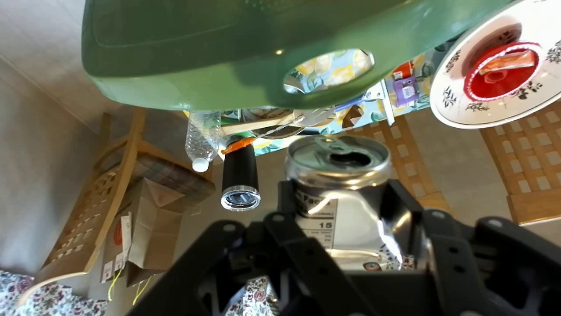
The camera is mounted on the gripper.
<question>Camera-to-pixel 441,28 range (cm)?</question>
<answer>14.4 cm</answer>
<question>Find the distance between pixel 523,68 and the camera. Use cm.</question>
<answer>65.2 cm</answer>
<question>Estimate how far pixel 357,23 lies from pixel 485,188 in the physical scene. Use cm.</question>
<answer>160.3 cm</answer>
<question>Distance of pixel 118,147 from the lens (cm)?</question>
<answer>144.8 cm</answer>
